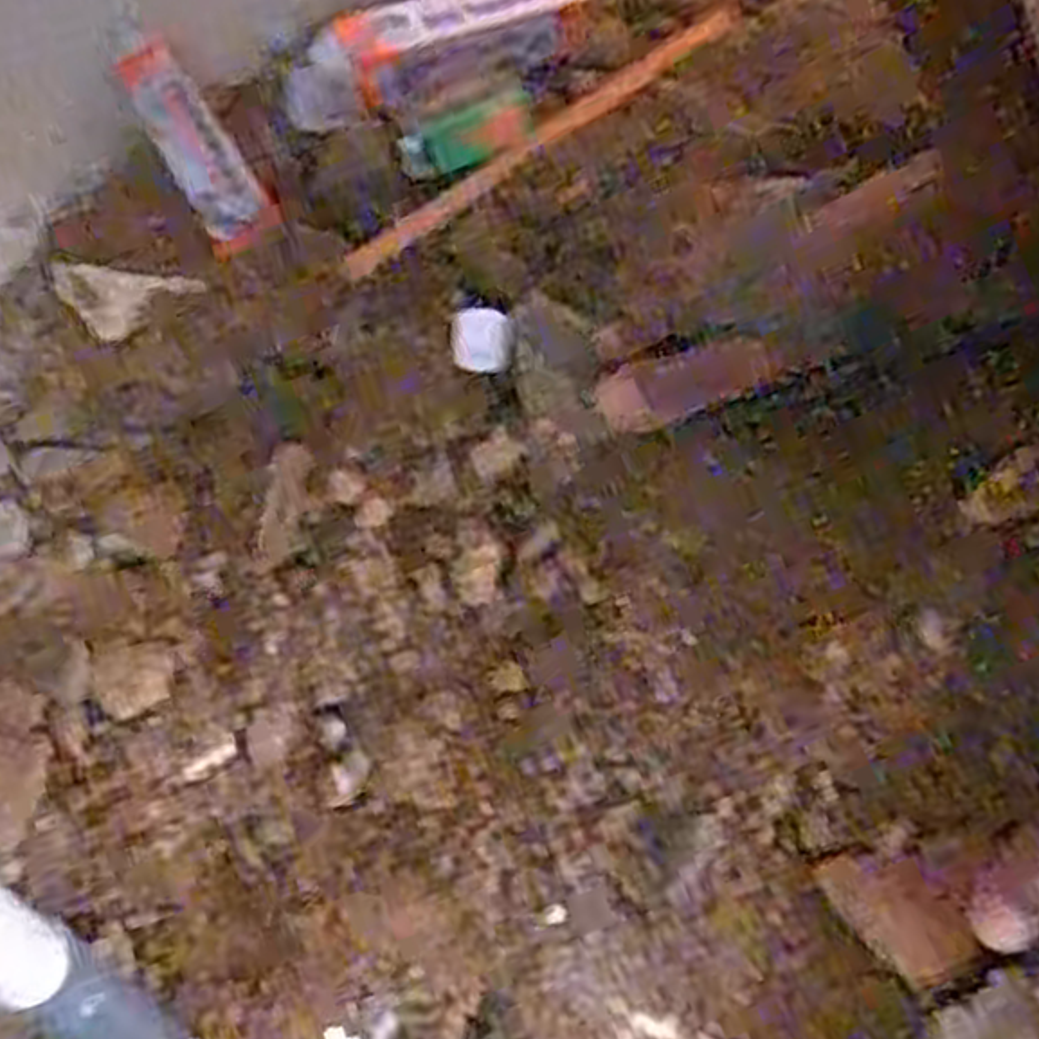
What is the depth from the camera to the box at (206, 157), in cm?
71.1
